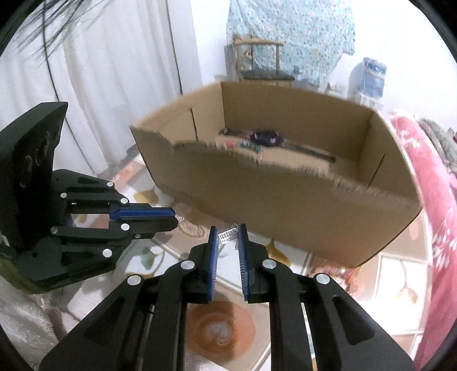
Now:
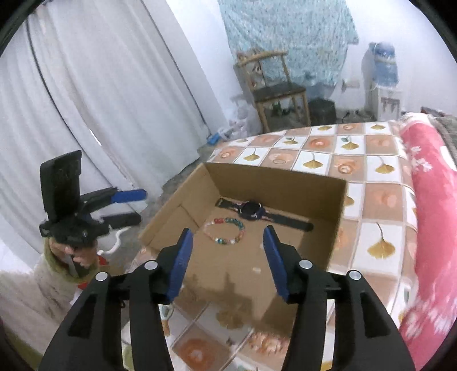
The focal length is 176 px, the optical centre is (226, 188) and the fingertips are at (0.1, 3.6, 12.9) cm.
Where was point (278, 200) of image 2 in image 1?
[298, 131]
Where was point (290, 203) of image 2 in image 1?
[313, 133]
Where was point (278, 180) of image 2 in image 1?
[302, 105]
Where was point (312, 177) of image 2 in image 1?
[341, 103]
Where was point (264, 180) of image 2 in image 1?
[286, 104]
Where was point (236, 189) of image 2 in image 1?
[249, 116]
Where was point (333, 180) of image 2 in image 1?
[363, 110]
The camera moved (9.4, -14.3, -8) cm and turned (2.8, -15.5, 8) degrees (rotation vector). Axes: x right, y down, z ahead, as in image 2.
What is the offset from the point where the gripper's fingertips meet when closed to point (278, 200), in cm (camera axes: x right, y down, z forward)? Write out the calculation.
In image 1: (298, 131)
Lens distortion: too large to triangulate
Depth ≈ 33.0 cm
Right of the camera ≈ 10.2 cm
Down from the camera ≈ 2.2 cm
Offset = (right, down, depth) - fingertips = (10.2, 2.2, 33.0) - (0.1, 3.6, 12.9) = (10.1, -1.4, 20.1) cm
Between the fingers? no
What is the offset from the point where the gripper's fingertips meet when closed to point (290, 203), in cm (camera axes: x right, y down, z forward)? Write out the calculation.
In image 1: (313, 133)
Lens distortion: too large to triangulate
Depth ≈ 31.6 cm
Right of the camera ≈ 12.1 cm
Down from the camera ≈ 2.7 cm
Offset = (right, down, depth) - fingertips = (12.1, 2.7, 31.6) - (0.1, 3.6, 12.9) = (12.0, -0.9, 18.7) cm
Between the fingers? no
